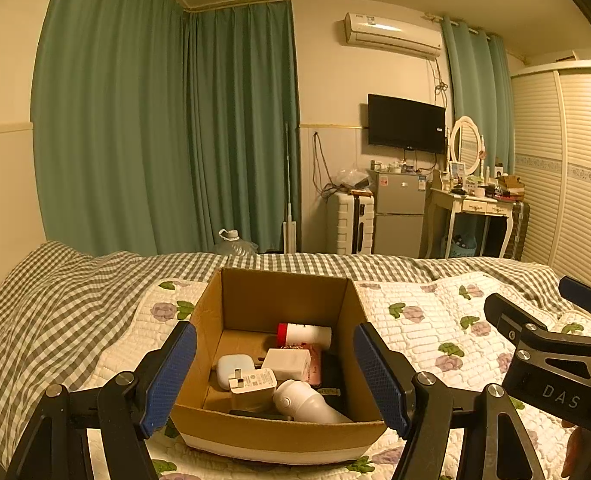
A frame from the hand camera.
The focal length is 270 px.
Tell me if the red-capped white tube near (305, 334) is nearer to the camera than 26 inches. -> Yes.
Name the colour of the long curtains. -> Muted green
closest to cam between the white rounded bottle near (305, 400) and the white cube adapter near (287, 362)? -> Closer: the white rounded bottle
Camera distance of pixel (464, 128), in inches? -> Somewhere near 72.9 inches.
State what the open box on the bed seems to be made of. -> It seems to be made of brown cardboard.
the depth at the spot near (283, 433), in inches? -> 6.0 inches from the camera.
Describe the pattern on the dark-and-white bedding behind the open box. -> It has a checked gingham pattern.
